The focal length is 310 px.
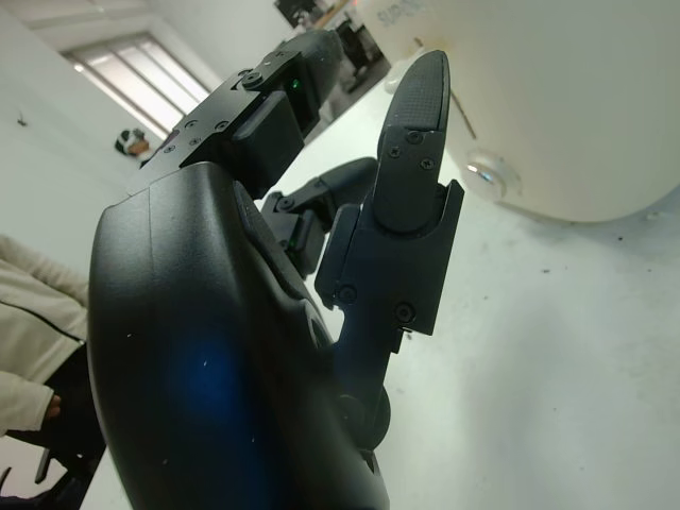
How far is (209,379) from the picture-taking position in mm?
50
